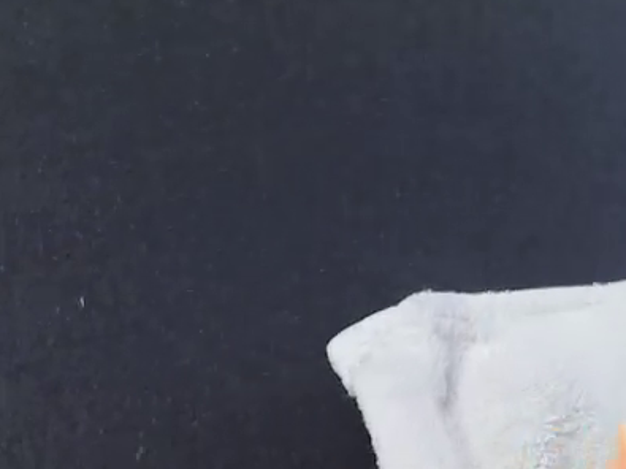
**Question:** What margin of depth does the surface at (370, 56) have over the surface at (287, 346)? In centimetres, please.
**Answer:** 4.7

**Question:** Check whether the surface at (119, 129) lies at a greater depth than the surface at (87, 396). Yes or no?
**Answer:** Yes

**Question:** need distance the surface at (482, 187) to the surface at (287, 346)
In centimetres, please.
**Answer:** 7.8

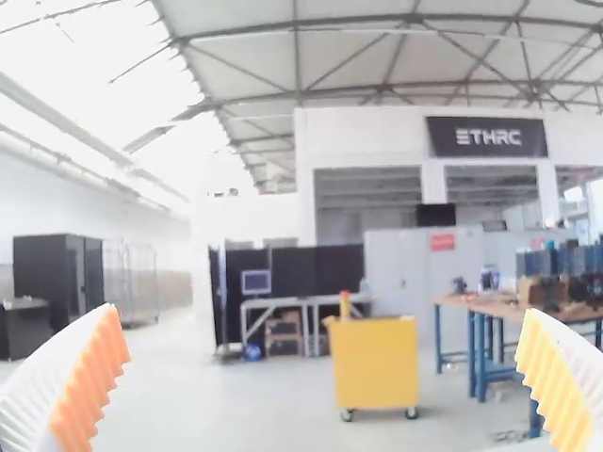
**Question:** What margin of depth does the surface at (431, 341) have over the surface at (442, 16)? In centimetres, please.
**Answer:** 255.3

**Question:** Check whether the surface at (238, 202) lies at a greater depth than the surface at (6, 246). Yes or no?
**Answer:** Yes

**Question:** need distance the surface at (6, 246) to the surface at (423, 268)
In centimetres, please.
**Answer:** 622.0

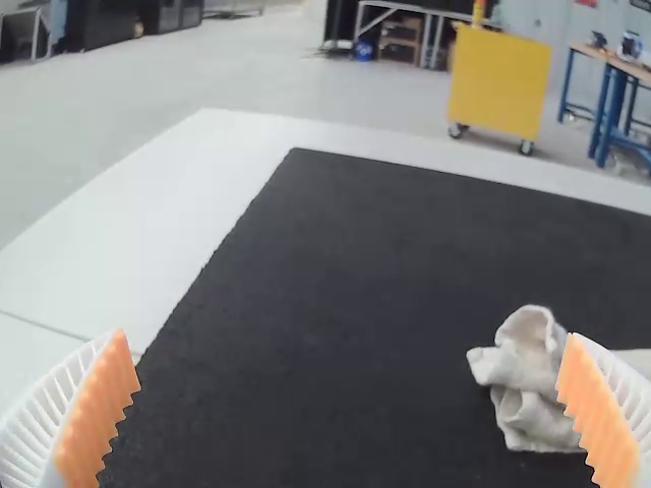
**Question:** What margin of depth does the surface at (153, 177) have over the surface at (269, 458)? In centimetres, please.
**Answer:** 42.0

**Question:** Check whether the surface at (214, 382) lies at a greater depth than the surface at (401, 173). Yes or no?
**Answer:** No

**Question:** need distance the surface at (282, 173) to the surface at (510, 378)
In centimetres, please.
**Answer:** 49.2

